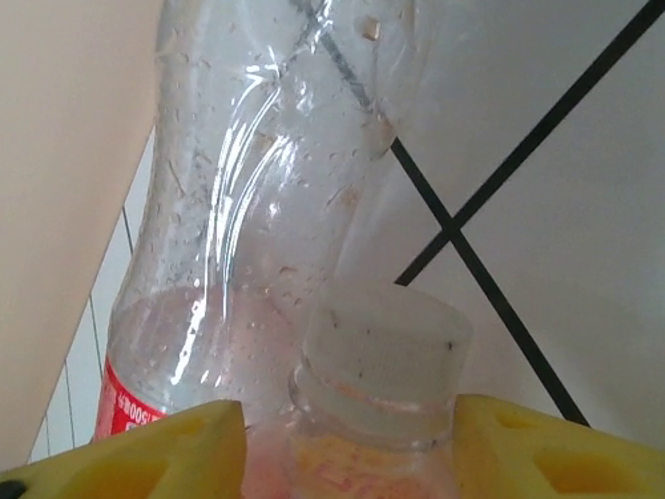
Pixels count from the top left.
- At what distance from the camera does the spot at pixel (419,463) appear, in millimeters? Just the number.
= 97
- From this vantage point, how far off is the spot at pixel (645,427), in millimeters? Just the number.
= 92
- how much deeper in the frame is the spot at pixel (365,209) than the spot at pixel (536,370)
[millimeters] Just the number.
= 45
